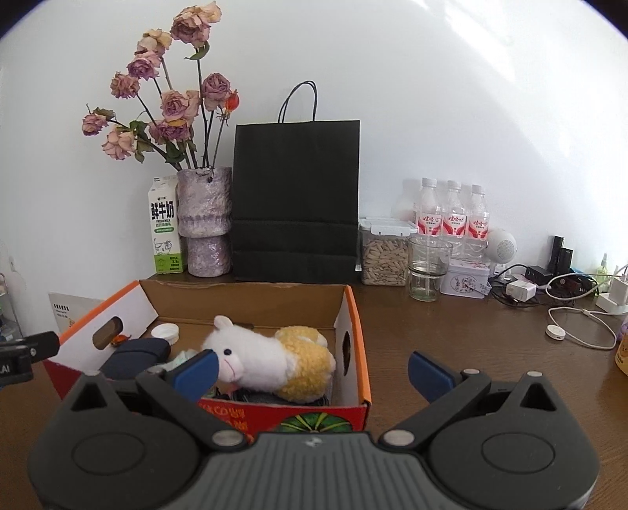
Query: How far is the seed jar at [384, 251] away from pixel [477, 341] in centimeters?
Result: 25.8cm
Query: Is the camera closer to the black paper bag at [294, 200] than to the dark navy pouch at [133, 359]? (yes/no)
Result: no
Query: Quick check: how far is the dark navy pouch at [133, 359] from the black paper bag at [294, 200] in centimeters?
Result: 40.8cm
